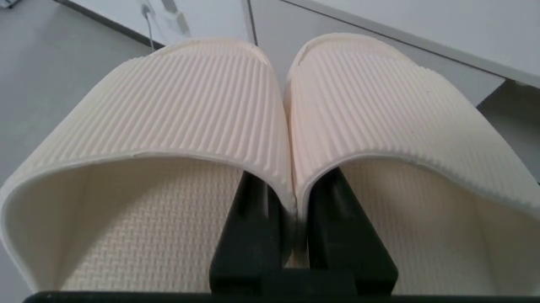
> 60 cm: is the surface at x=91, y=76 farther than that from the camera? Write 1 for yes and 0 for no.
1
